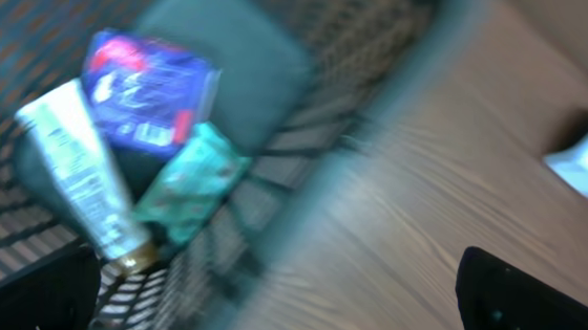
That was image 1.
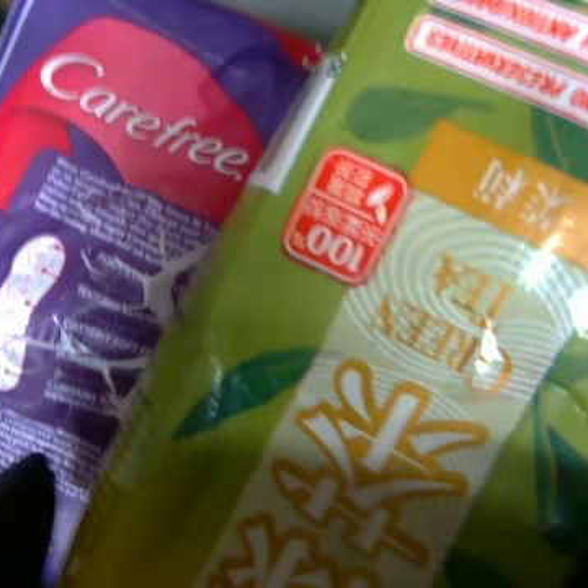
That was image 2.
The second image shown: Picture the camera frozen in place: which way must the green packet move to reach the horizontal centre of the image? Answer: left
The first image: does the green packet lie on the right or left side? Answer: left
